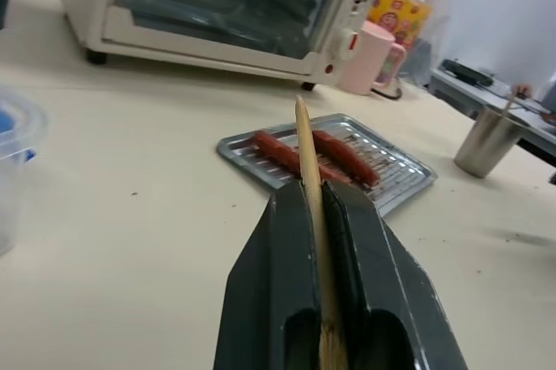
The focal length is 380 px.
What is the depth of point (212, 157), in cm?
29.8
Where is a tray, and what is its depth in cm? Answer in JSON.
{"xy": [405, 176], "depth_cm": 40.4}
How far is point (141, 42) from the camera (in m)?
0.351
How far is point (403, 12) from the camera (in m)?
0.659
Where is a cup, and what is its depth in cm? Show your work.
Location: (493, 135)
Edges: (472, 174), (504, 117)
Size in pixels = sqrt((504 - 472)**2 + (174 - 117)**2) = 65 px
True size ~ 8.1 cm
Distance from the camera = focal length * true size / size in pixels = 380 * 8.1 / 65 = 47.4 cm
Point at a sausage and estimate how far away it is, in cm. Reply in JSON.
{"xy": [328, 144], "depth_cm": 37.8}
